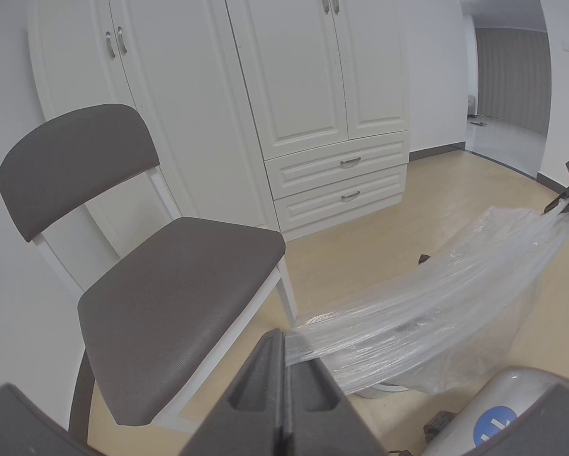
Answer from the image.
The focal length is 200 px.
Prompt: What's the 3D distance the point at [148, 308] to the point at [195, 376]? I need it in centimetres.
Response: 12.8 centimetres.

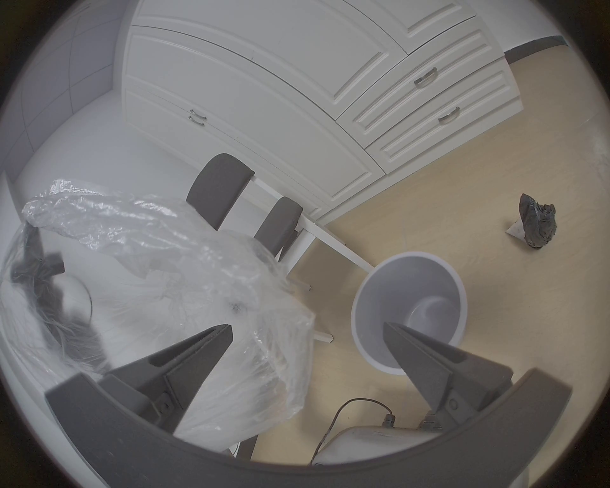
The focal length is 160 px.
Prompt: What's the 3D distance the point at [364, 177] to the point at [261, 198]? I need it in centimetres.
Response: 67.7 centimetres.

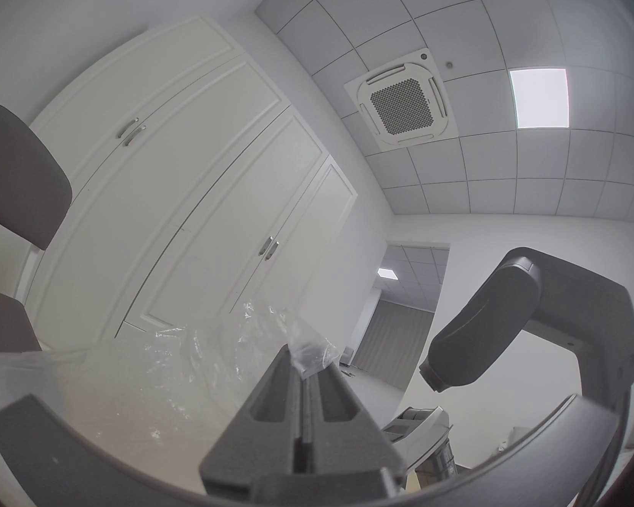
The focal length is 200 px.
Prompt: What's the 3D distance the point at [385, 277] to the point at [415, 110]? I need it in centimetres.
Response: 473.0 centimetres.

